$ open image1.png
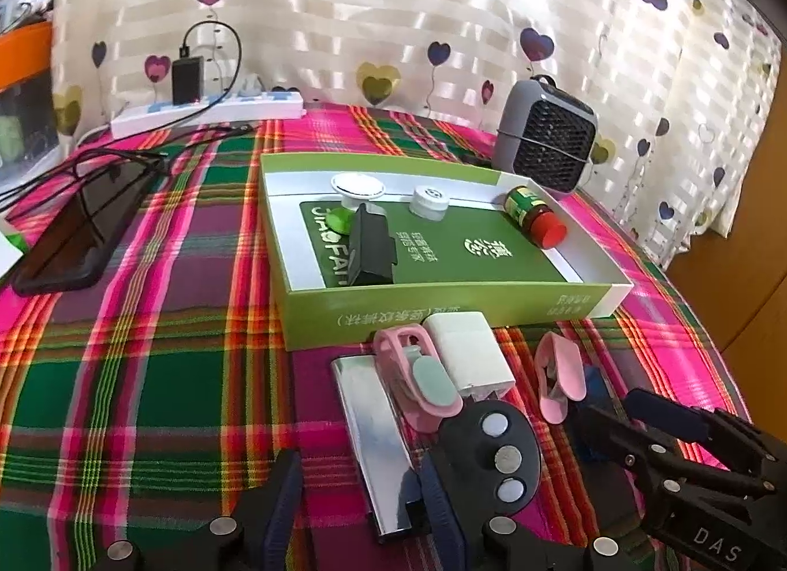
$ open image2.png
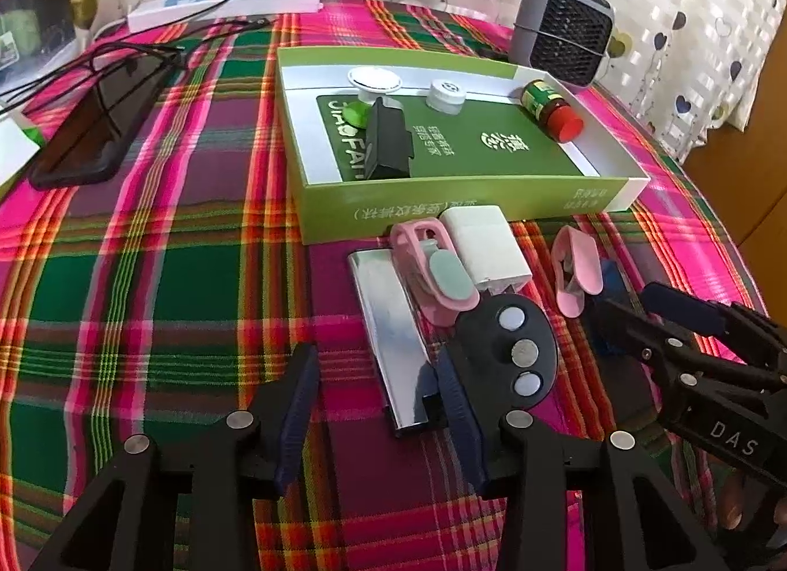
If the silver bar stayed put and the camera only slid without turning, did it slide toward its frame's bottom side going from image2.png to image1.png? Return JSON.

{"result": "no"}

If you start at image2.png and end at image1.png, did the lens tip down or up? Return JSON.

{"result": "up"}

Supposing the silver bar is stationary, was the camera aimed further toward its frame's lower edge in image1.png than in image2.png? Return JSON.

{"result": "no"}

